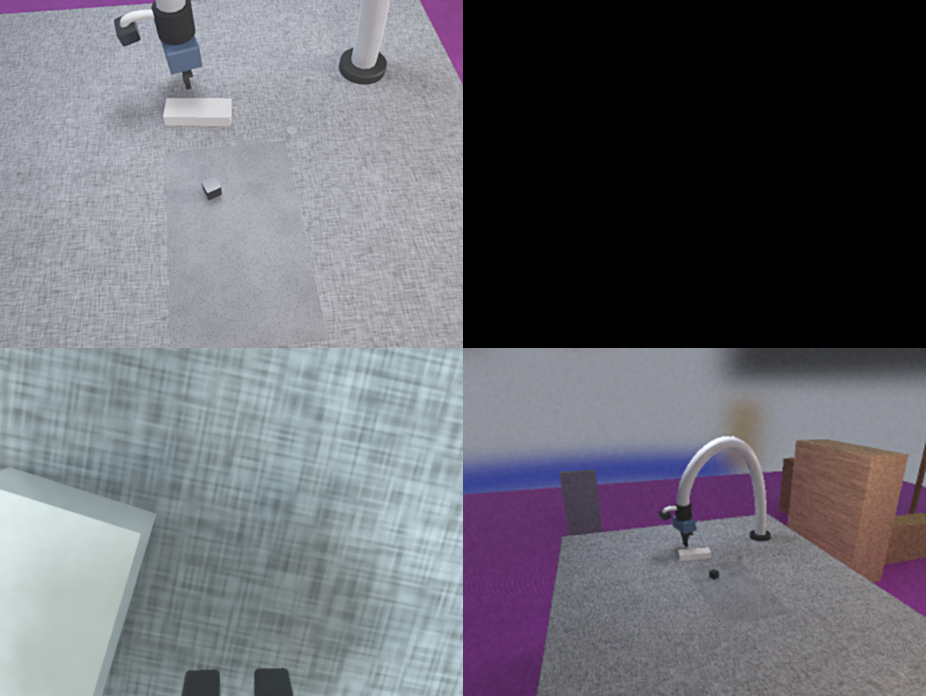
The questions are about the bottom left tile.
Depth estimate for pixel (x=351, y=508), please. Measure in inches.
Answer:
6.0 inches
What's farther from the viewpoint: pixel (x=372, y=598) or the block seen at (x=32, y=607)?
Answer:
Pixel (x=372, y=598)
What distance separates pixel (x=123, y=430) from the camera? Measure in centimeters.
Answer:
14.8 centimeters
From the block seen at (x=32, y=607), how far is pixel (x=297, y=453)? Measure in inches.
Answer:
3.4 inches
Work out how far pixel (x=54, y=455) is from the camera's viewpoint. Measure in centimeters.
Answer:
15.0 centimeters
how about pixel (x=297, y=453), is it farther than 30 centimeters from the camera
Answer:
No
